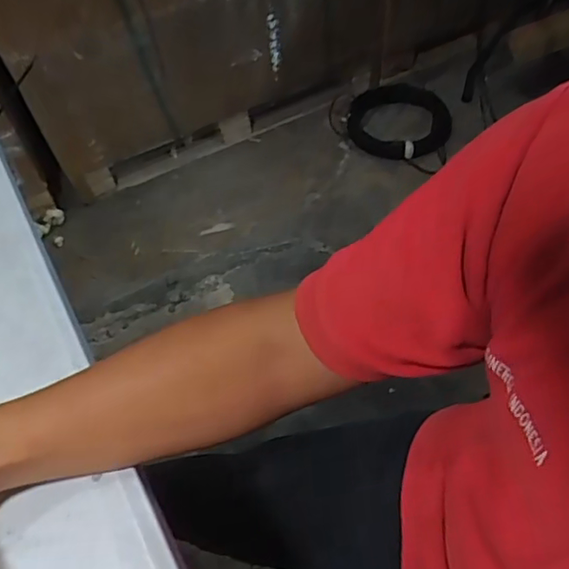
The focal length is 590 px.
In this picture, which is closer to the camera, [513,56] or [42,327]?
[42,327]

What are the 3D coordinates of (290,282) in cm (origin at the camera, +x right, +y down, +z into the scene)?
(1.4, -0.5, 146.9)

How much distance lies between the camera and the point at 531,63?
1.407 metres

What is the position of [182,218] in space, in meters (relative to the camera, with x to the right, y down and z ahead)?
(-0.275, -0.179, 1.600)

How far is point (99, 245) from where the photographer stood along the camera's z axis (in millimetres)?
1588

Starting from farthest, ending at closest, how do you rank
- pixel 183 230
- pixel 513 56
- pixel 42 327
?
pixel 183 230 → pixel 513 56 → pixel 42 327

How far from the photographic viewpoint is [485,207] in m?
0.308

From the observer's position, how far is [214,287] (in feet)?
4.767

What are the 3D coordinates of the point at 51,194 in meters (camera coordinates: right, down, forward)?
(-0.629, -0.242, 1.599)

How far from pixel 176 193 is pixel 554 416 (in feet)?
4.857

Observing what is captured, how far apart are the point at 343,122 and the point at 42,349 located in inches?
54.64

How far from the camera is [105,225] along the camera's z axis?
1615 millimetres

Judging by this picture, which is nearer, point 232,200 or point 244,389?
point 244,389

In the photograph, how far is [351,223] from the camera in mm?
1537

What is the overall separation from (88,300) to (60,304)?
3.184ft

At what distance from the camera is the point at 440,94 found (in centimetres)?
184.0

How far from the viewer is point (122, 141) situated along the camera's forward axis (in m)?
1.598

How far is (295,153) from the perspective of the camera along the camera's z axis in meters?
1.764

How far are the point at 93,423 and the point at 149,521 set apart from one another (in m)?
0.080

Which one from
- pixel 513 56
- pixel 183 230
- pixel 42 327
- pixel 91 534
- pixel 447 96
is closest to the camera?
pixel 91 534

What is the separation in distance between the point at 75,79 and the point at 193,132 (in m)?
0.389

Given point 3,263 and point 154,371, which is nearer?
point 154,371

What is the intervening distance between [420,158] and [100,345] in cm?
97.8
